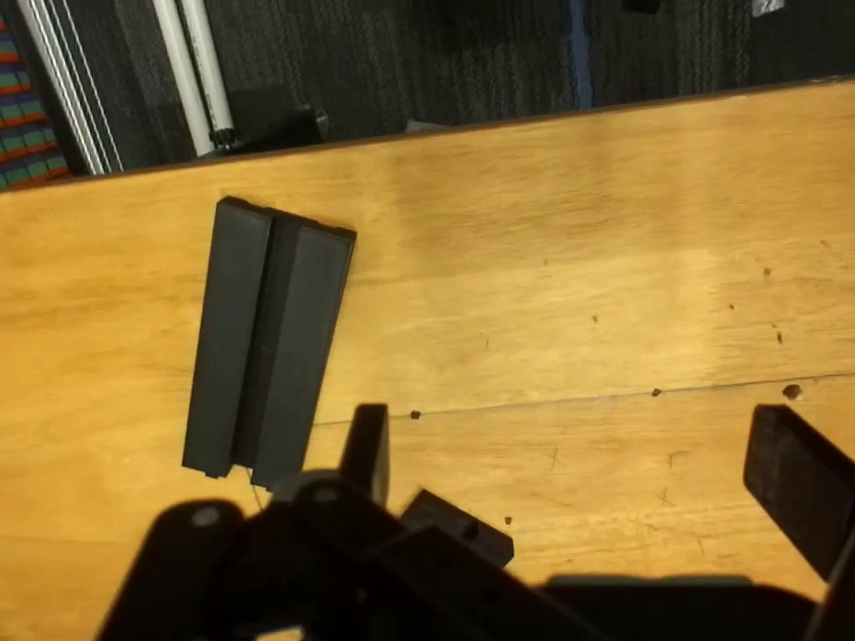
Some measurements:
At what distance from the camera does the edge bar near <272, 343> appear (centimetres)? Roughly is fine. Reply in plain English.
Measured from the camera, the edge bar near <272, 343> is 34 centimetres away.
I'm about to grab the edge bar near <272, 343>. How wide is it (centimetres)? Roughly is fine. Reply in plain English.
A grasp on the edge bar near <272, 343> requires a jaw opening of about 6 centimetres.
